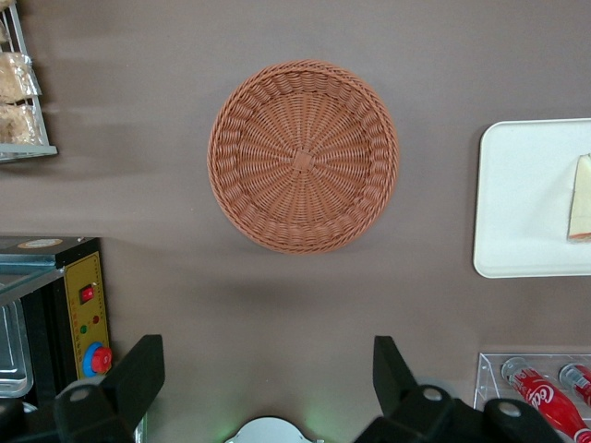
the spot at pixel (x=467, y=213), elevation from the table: 0 mm
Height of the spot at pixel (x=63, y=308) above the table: 116 mm
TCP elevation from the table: 464 mm
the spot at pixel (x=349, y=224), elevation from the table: 39 mm
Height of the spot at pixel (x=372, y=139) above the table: 29 mm
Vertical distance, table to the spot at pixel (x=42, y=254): 118 mm
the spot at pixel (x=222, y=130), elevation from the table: 49 mm
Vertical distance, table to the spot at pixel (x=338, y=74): 59 mm
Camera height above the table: 613 mm
